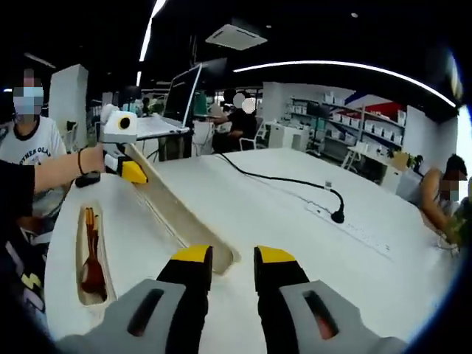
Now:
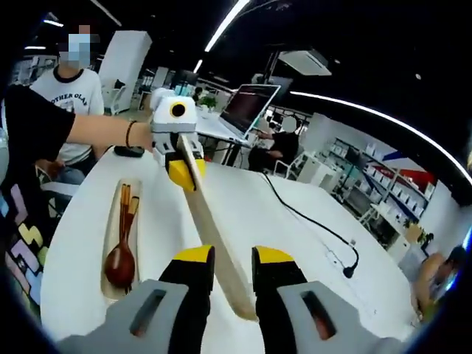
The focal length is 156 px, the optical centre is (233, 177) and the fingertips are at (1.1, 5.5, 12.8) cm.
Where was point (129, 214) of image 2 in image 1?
[94, 231]
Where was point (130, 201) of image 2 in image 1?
[94, 220]
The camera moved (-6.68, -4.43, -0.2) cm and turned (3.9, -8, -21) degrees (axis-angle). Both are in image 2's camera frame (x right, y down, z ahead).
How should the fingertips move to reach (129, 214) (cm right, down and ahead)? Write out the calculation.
Match in image 1: (94, 231)
Lens distortion: too large to triangulate
Depth ≈ 21.2 cm
Right of the camera ≈ -17.4 cm
Down from the camera ≈ 6.3 cm
From the fingertips = (right, down, depth) - fingertips = (-17.4, 6.3, 21.2) - (1.1, 5.5, 12.8) = (-18.5, 0.8, 8.4) cm
Between the fingers? no
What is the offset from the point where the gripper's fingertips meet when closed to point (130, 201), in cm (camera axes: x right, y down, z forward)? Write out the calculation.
Match in image 1: (94, 220)
Lens distortion: too large to triangulate
Depth ≈ 24.0 cm
Right of the camera ≈ -19.1 cm
Down from the camera ≈ 4.5 cm
From the fingertips = (right, down, depth) - fingertips = (-19.1, 4.5, 24.0) - (1.1, 5.5, 12.8) = (-20.2, -1.0, 11.2) cm
Between the fingers? no
